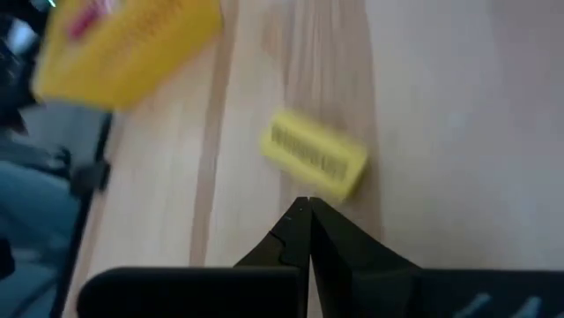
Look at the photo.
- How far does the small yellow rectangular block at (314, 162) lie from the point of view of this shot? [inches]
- 5 inches
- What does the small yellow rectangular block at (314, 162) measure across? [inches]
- 1 inch
